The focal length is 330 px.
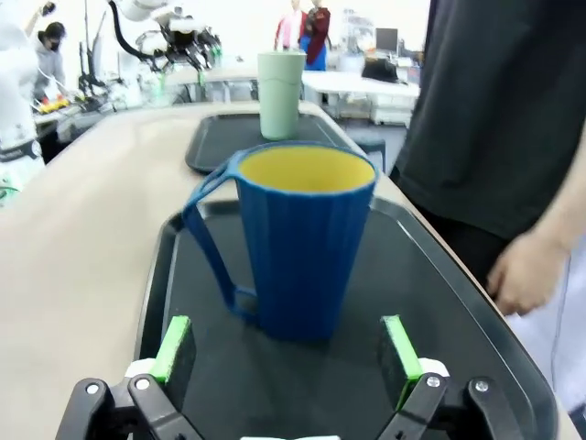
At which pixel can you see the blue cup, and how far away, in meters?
(302, 237), 0.161 meters

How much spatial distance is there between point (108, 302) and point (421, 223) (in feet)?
1.04

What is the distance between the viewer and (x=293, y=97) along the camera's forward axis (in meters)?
0.56

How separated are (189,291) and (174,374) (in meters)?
0.17

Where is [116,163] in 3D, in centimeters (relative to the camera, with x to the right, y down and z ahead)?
(-30.0, -10.8, 49.9)

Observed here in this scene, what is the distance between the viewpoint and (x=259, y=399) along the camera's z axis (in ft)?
0.60

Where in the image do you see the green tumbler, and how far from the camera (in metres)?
(279, 81), 0.531 metres

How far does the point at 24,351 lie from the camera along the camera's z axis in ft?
0.61

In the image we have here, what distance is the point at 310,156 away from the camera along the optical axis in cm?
20.6

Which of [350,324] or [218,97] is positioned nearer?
[350,324]

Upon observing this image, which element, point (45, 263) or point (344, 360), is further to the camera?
point (45, 263)

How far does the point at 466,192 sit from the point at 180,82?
1580 mm

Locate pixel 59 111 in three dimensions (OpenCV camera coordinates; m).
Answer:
(-1.365, -0.674, 1.497)

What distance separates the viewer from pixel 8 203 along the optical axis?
0.38m

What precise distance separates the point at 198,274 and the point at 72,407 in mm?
210

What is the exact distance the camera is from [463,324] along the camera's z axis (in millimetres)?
234

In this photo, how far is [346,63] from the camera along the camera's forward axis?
145.09 inches

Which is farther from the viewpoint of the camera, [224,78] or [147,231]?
[224,78]

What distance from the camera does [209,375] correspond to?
0.638ft
